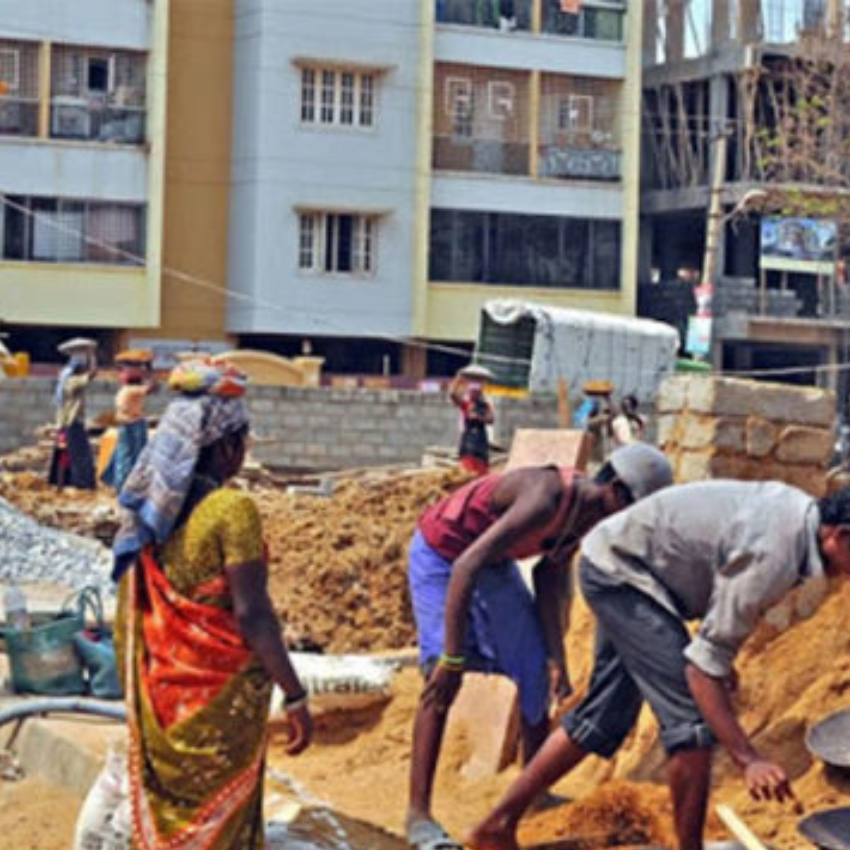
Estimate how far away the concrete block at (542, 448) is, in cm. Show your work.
Edges: (508, 448), (587, 448)
Real span ≈ 33.3 cm
Span in the image = 587 − 508 = 79 px
Focal length ≈ 2260 px
Depth = focal length × real span / span in the image = 2260 × 33.3 / 79 = 952.6 cm
